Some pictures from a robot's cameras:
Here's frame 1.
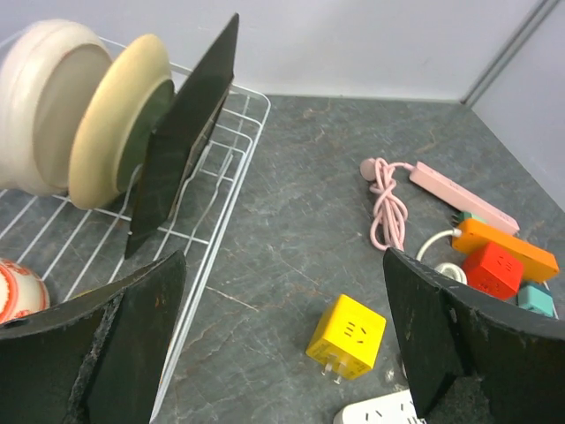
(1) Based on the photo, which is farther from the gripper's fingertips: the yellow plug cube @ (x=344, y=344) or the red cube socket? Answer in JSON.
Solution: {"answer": "red cube socket"}
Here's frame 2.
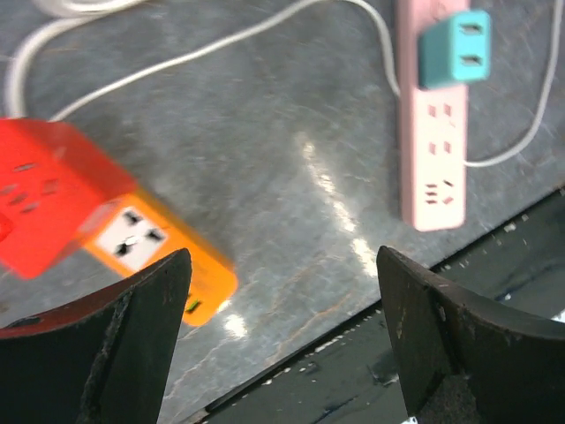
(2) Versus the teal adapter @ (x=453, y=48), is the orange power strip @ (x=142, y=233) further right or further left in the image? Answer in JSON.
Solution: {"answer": "left"}
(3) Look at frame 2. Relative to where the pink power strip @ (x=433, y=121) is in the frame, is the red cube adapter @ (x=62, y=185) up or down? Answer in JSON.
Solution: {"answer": "down"}
